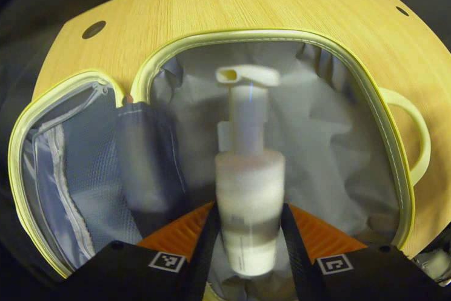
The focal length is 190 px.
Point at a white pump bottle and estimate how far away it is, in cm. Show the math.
Position in the image: (249, 165)
Endpoints: (216, 170), (284, 170)
Size in the image = 284 - 216 = 68 px
True size ≈ 4.0 cm
Distance = focal length × true size / size in the image = 190 × 4.0 / 68 = 11.2 cm
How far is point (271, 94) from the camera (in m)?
0.233
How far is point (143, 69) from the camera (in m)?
0.155
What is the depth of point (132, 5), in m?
0.276
